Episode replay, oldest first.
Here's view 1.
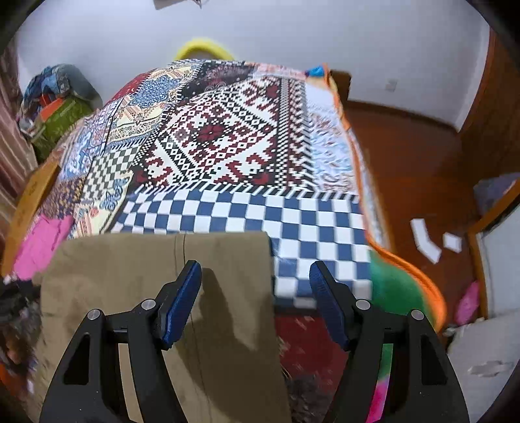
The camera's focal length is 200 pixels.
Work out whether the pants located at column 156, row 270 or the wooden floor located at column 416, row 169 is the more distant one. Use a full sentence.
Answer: Seen from the camera, of the pants located at column 156, row 270 and the wooden floor located at column 416, row 169 the further one is the wooden floor.
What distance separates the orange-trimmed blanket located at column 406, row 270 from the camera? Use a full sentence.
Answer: In camera coordinates, the orange-trimmed blanket located at column 406, row 270 has a depth of 142 mm.
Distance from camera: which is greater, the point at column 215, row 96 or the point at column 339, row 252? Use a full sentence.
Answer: Comparing how far the point at column 215, row 96 and the point at column 339, row 252 are from the camera, the farther is the point at column 215, row 96.
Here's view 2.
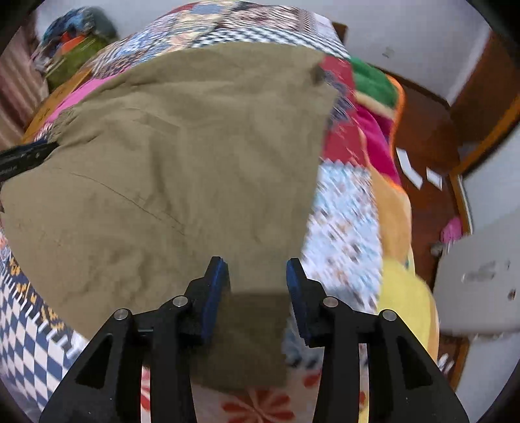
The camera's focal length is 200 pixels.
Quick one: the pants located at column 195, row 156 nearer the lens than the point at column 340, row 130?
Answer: Yes.
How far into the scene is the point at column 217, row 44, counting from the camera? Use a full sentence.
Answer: The point at column 217, row 44 has a depth from the camera of 174 mm.
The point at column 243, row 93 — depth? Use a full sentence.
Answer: From where the picture was taken, the point at column 243, row 93 is about 164 mm away.
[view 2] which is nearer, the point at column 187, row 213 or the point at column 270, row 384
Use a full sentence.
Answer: Looking at the point at column 187, row 213 and the point at column 270, row 384, what sits nearer the lens is the point at column 270, row 384.
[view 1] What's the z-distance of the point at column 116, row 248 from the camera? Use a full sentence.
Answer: The depth of the point at column 116, row 248 is 136 mm.
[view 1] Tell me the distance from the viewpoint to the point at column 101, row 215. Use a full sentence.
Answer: Looking through the camera, the point at column 101, row 215 is about 195 mm away.
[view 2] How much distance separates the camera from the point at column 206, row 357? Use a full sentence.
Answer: The range from the camera to the point at column 206, row 357 is 91 mm.
